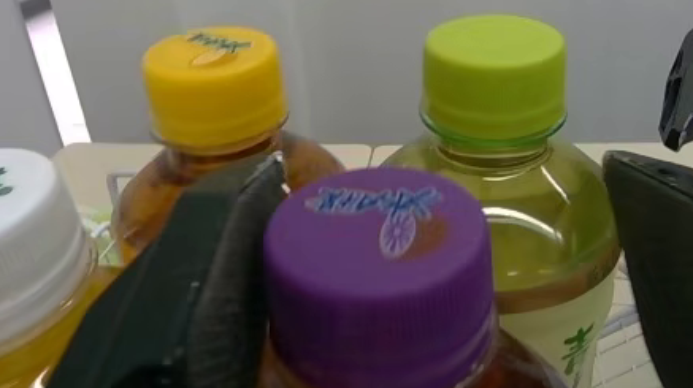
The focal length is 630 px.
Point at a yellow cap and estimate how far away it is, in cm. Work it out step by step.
Position in the image: (216, 91)
Endpoints: (149, 98), (280, 76)
Apparent span = √((280 - 149)² + (98 - 76)²) = 133 px
Real span ≈ 2.6 cm
Distance from the camera = focal length · real span / apparent span = 630 · 2.6 / 133 = 12.3 cm
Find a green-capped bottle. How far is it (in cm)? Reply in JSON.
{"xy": [493, 72], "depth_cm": 11.2}
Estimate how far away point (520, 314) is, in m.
0.13
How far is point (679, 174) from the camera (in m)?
0.09
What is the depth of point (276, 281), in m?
0.07
